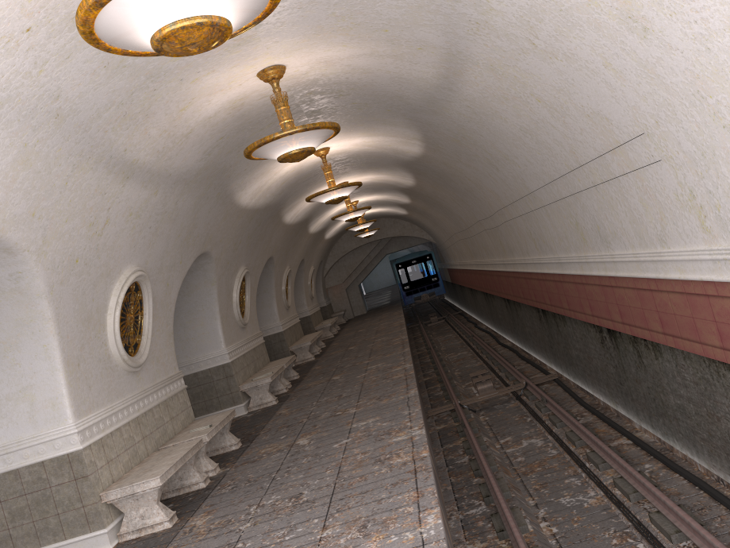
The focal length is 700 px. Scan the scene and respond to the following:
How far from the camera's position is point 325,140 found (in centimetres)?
716

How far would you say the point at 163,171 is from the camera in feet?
25.6

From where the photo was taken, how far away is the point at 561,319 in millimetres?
11481

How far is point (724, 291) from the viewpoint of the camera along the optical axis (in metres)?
5.12

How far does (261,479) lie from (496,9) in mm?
5222

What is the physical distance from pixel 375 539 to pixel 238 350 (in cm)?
900

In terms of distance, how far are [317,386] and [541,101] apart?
27.3 ft

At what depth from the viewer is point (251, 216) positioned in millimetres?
13086

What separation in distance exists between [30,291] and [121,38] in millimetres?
3624

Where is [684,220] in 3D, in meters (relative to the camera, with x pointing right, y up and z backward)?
(2.45, 0.41, -5.36)

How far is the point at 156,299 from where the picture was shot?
30.6ft

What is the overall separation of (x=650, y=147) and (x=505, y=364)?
32.5 ft

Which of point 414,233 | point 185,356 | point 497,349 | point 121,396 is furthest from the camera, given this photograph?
point 414,233

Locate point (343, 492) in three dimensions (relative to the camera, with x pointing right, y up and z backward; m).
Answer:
(-0.18, -1.91, -6.20)

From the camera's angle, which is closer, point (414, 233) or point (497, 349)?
point (497, 349)

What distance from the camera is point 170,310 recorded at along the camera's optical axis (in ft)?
32.6

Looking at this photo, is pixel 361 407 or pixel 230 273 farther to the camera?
pixel 230 273

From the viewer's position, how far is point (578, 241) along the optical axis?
8566 mm

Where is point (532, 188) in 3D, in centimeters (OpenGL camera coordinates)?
(223, 114, -934)

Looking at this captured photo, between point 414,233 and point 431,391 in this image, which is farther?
point 414,233

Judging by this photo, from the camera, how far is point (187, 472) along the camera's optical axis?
26.4 feet

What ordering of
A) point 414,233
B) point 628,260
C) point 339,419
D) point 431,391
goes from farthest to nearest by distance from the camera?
point 414,233 > point 431,391 > point 339,419 > point 628,260

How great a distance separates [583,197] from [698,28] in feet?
12.7
